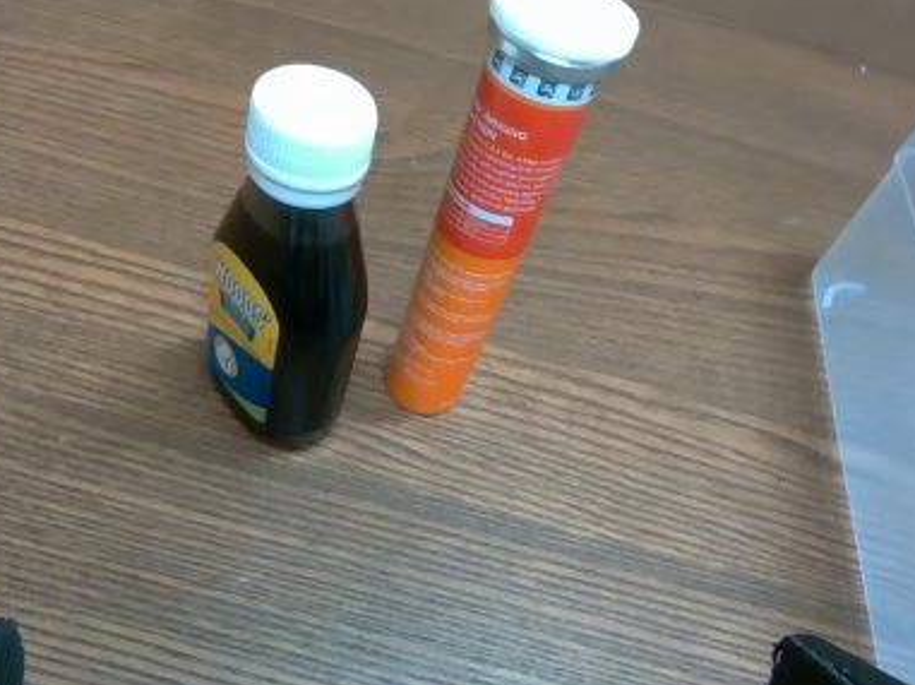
- Which side of the white cap located at (x=313, y=135), right or left from the camera's view, can a gripper come in from sideways with no risk of bumping the orange tube?
- Left
- Pulling a string tight with the orange tube as the anchor and the white cap located at (x=313, y=135) as the far end, which way does it stretch in the image, left or right?
- Left
